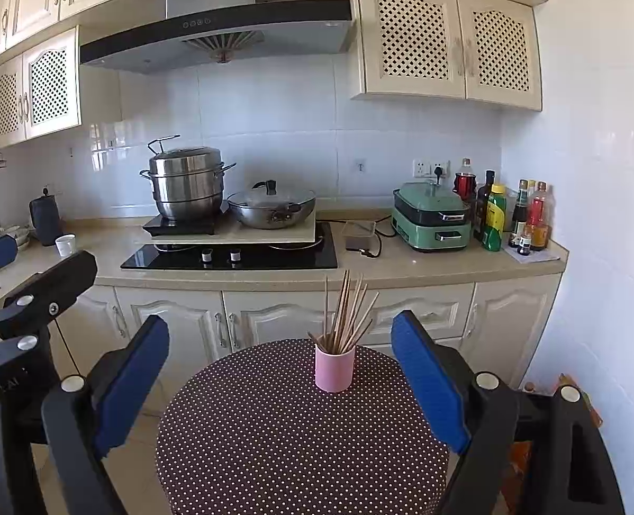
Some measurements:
| point (x=209, y=183) observed depth | 106.9 cm |
| point (x=434, y=359) observed depth | 9.8 cm |
| point (x=97, y=295) observed depth | 95.9 cm |
